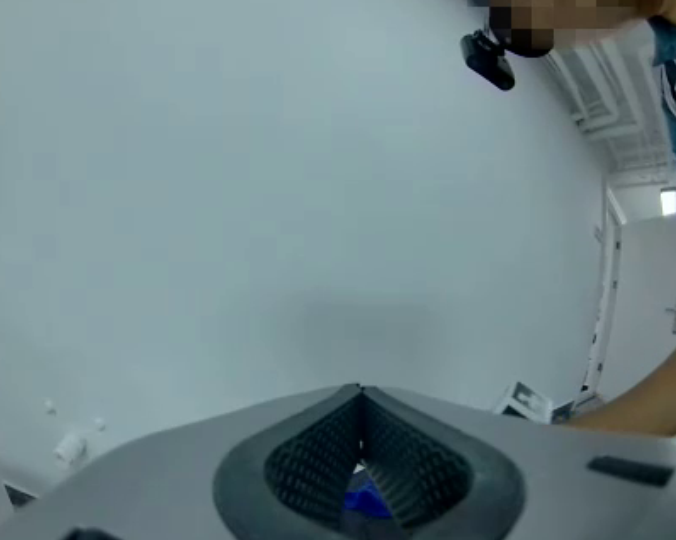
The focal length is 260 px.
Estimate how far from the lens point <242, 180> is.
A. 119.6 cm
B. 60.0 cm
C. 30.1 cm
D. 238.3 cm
B
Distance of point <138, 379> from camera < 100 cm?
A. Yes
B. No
A
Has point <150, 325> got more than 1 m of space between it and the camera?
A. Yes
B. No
B
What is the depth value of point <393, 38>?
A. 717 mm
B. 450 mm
A
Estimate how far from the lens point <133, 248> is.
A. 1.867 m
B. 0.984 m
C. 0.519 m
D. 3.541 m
C
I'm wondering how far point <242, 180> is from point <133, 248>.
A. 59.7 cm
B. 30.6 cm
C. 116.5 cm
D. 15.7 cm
B
